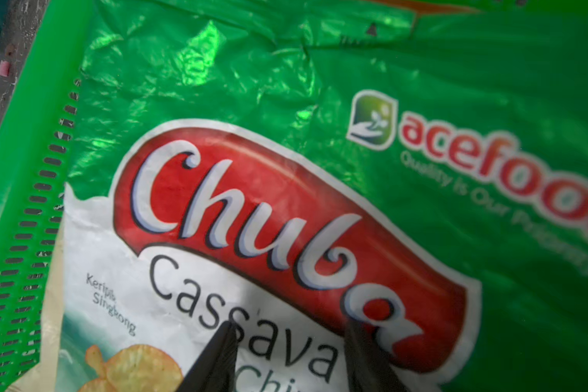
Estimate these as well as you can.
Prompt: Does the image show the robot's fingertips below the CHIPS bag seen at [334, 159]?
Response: yes

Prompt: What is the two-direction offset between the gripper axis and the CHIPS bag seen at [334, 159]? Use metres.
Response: right by 0.015 / up by 0.054

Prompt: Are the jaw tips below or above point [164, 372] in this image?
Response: above

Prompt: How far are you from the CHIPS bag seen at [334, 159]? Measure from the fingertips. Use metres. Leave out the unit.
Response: 0.061

